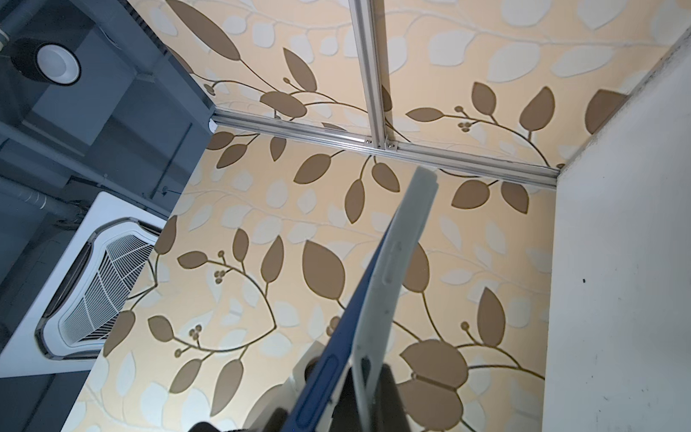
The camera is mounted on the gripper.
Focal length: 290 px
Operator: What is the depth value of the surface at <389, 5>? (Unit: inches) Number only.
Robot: 17.2
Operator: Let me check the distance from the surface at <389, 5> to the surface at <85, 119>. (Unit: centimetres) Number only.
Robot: 195.1
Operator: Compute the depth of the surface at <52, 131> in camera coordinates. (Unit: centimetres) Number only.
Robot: 157.1
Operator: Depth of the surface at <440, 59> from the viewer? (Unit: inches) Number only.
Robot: 19.1
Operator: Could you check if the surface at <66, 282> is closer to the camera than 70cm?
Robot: nope
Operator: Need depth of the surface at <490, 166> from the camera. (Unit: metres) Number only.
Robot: 0.659
